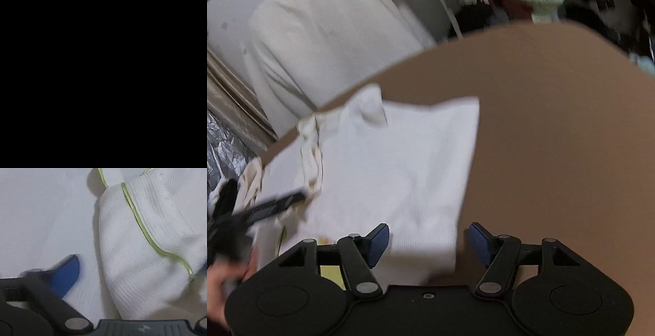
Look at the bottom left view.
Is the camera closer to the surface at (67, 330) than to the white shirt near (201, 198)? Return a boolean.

true

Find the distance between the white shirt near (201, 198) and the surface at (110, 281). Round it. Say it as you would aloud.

thirteen centimetres

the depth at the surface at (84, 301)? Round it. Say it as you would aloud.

nineteen centimetres

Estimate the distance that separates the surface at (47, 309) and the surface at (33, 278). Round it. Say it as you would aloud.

three centimetres

